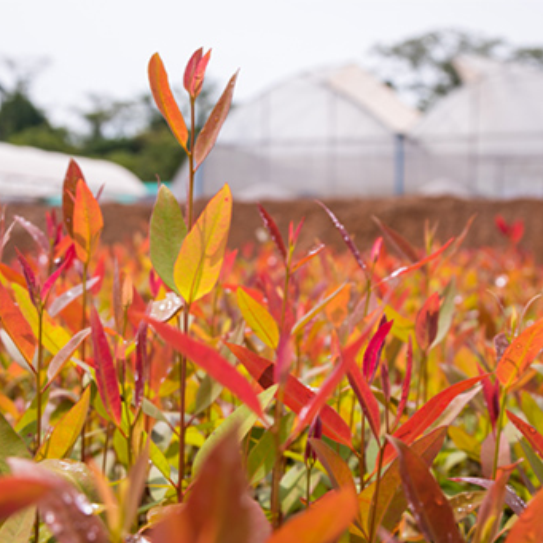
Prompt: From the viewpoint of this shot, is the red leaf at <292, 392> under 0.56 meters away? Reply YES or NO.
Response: YES

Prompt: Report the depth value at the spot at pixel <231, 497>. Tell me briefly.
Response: Somewhere near 0.391 meters.

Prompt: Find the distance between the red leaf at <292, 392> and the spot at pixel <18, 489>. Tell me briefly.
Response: Around 0.124 meters.

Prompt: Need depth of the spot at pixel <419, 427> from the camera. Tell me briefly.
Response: 0.421 meters or so.

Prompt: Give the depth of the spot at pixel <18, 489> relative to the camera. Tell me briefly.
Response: Around 0.393 meters.

